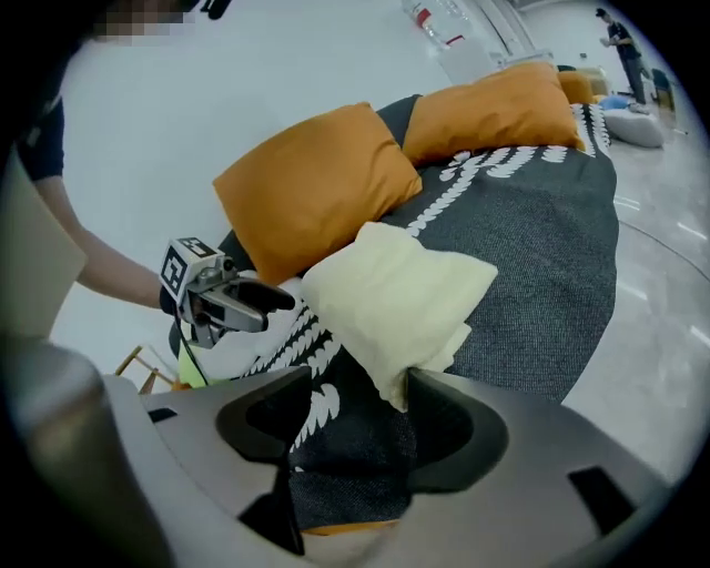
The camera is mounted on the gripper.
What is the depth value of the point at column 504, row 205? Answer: 7.0 in
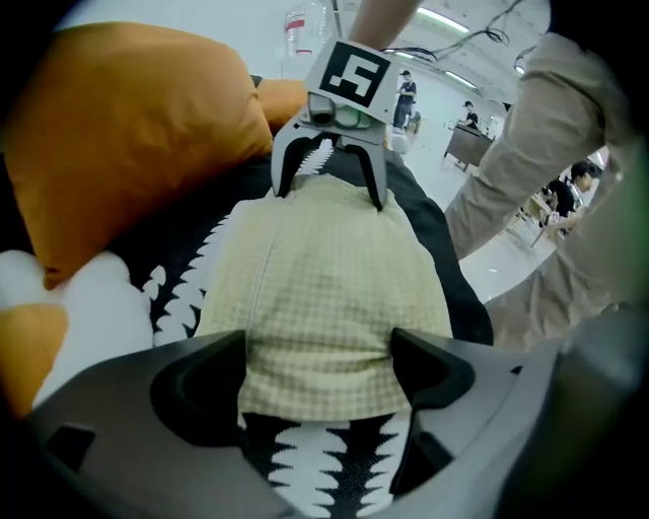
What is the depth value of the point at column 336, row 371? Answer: 3.2 in
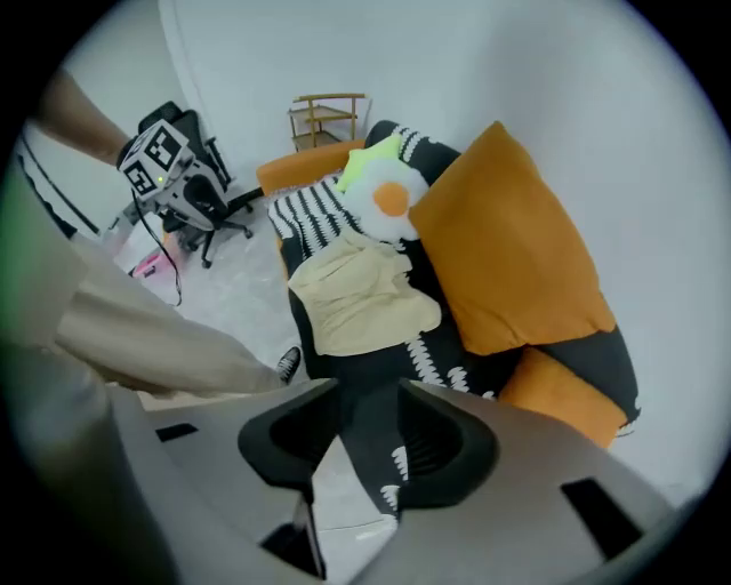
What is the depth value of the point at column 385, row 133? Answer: 27.5 in
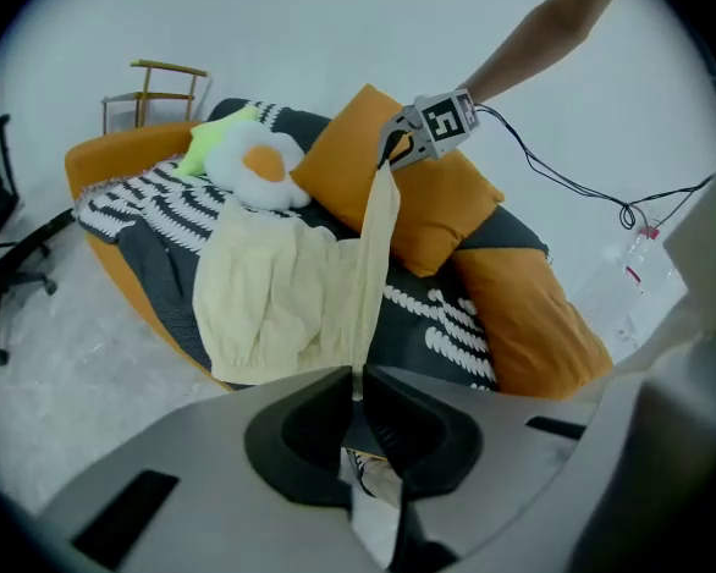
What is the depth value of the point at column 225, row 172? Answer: 15.9 in
